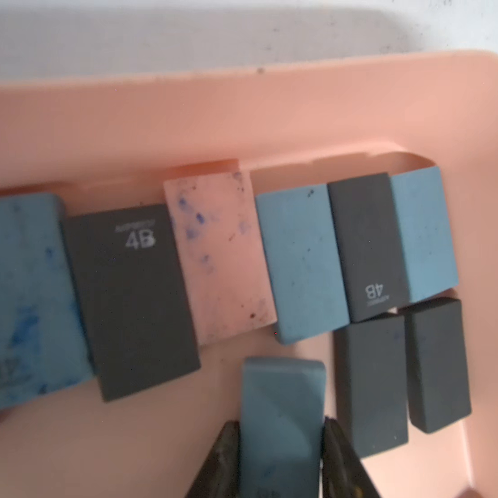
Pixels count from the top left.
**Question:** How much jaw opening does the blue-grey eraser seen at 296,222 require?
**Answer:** Something like 2.4 cm.

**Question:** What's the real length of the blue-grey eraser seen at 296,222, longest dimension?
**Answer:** Probably 4.4 cm.

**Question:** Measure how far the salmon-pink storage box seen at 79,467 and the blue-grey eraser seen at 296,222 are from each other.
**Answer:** Estimated: 8.8 cm.

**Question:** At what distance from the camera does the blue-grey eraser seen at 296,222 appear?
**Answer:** Close to 9.5 cm.

